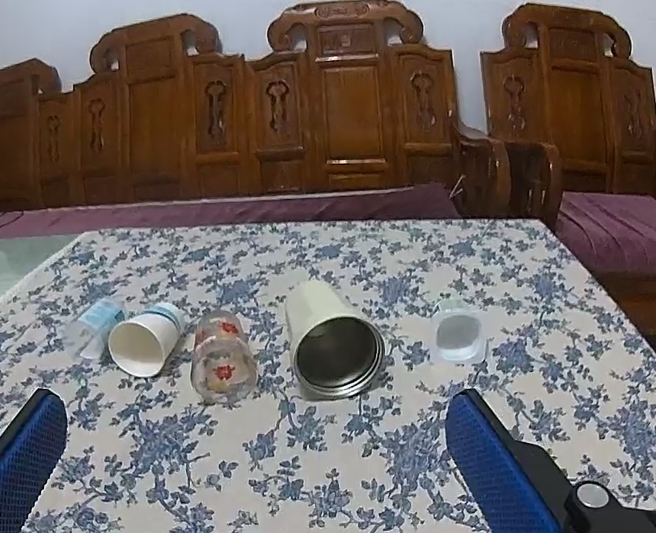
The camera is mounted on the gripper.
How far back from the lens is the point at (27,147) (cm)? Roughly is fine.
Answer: 162cm
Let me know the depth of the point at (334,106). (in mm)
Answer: 1498mm
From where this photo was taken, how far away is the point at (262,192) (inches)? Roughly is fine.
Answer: 62in
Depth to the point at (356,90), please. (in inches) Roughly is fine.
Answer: 58in
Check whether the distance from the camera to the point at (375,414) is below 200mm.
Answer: no
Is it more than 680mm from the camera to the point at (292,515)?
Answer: no
